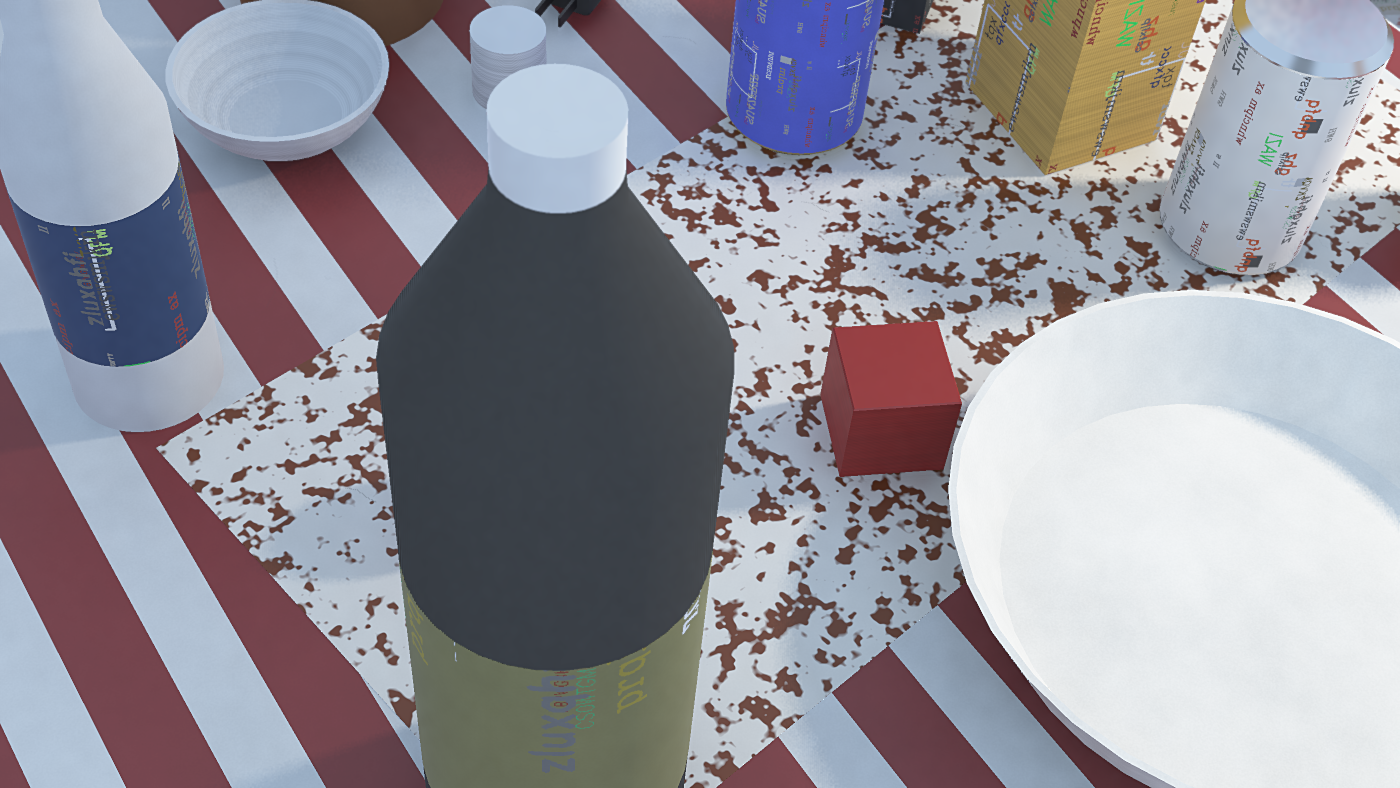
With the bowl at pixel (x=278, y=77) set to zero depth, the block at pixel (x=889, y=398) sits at -15.3 centimetres.
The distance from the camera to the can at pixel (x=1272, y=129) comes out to 72.9 centimetres.
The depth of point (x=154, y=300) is 65.2 centimetres.
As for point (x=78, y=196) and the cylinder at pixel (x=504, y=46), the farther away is the cylinder at pixel (x=504, y=46).
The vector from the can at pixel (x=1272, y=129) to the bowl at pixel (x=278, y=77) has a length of 45.0 centimetres.
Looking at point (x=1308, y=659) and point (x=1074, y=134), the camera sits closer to point (x=1308, y=659).
